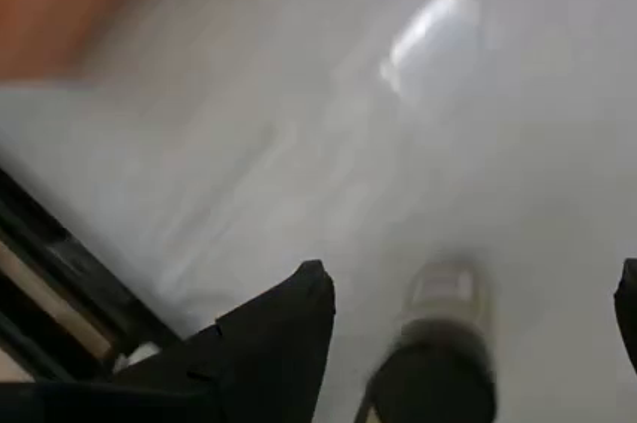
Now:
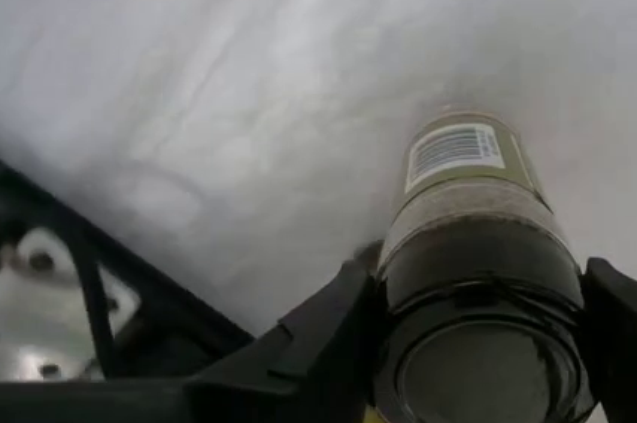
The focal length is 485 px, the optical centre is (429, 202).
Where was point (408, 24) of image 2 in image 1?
[416, 214]
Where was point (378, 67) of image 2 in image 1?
[395, 240]
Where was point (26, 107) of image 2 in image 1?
[155, 256]
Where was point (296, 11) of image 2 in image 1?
[344, 203]
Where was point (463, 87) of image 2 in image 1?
[452, 255]
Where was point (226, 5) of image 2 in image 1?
[300, 198]
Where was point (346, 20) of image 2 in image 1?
[376, 210]
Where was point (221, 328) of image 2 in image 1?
out of view
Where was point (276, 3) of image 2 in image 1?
[332, 198]
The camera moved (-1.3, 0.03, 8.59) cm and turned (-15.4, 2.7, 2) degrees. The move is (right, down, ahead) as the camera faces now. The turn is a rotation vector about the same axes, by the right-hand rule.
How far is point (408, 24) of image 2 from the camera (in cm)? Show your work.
Match in image 1: (416, 214)
Lens distortion: small
Corrected for the turn = (416, 214) rotated by (15.4, -2.7, -2) degrees = (390, 82)
Shift in y = 82 − 24 = 58 px
Pixels from centre = 82 − 202 = -120 px
Depth = (focal length × move down − pixels from centre × move ahead) ÷ shift = (485 × 0.03 − (-120) × 8.59) ÷ 58 = (14.55 − (-1030.8)) ÷ 58 = 1045.35 ÷ 58 = 18.0 cm
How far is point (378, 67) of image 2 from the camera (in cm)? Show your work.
Match in image 1: (395, 240)
Lens distortion: small
Corrected for the turn = (395, 240) rotated by (15.4, -2.7, -2) degrees = (370, 110)
Shift in y = 110 − 67 = 43 px
Pixels from centre = 110 − 202 = -92 px
Depth = (focal length × move down − pixels from centre × move ahead) ÷ shift = (485 × 0.03 − (-92) × 8.59) ÷ 43 = (14.55 − (-790.28)) ÷ 43 = 804.83 ÷ 43 = 18.7 cm
